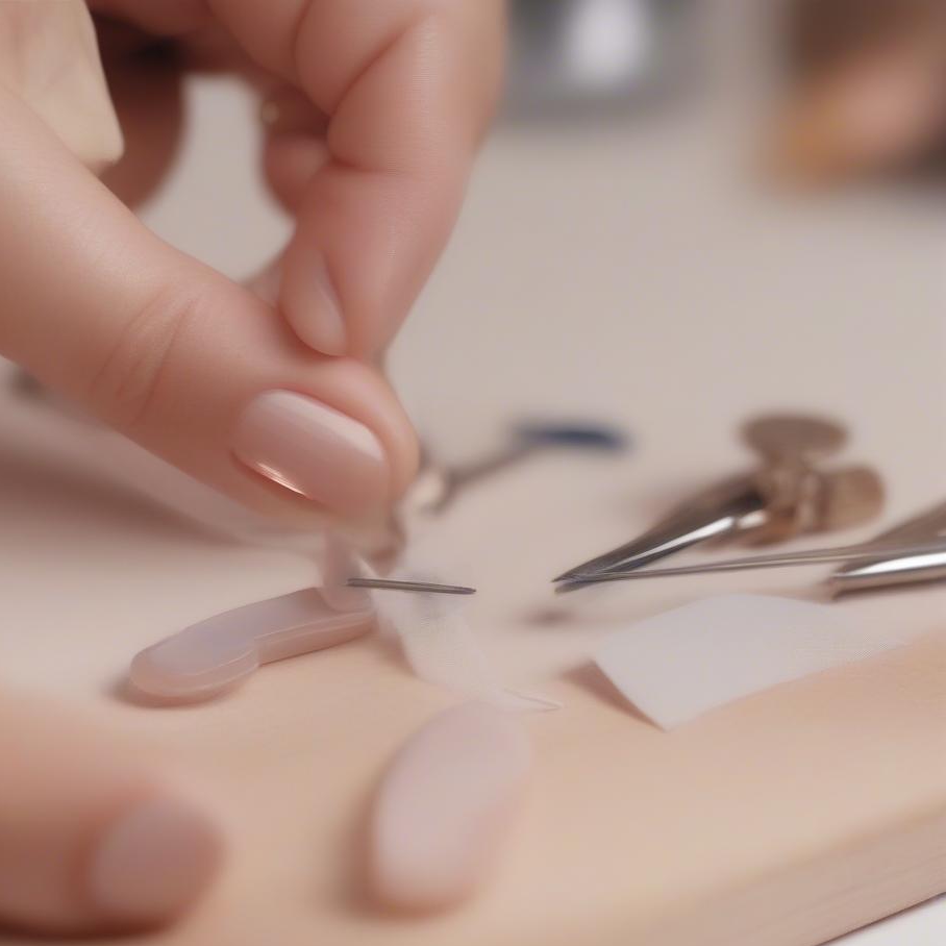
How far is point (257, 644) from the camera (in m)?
0.214
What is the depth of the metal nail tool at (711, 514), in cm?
24.2
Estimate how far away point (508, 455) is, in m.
0.265
